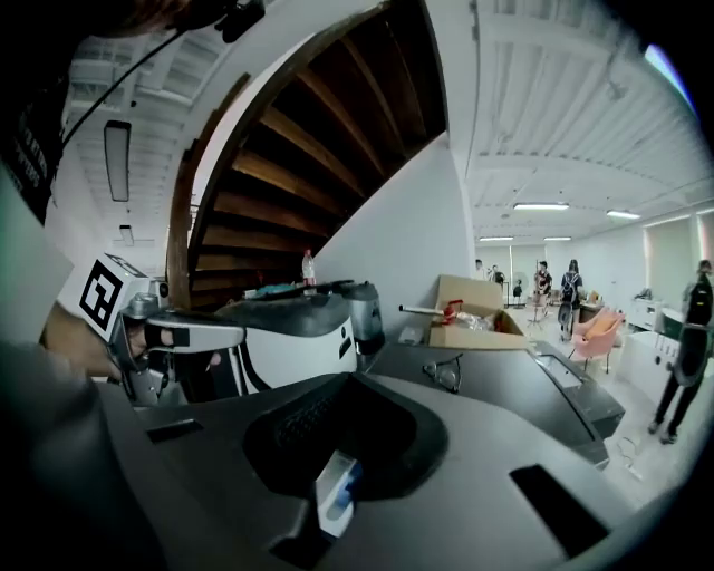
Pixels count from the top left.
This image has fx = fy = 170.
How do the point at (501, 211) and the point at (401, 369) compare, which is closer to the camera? Of the two, the point at (501, 211) and the point at (401, 369), the one nearest the camera is the point at (401, 369).
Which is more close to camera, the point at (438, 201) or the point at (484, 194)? Of the point at (438, 201) and the point at (484, 194), nearest the camera position is the point at (438, 201).
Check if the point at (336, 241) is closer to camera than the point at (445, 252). No
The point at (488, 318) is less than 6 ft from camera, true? Yes
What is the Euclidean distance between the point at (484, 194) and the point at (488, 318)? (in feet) Between the point at (484, 194) and the point at (488, 318), the distance is 8.8 ft.
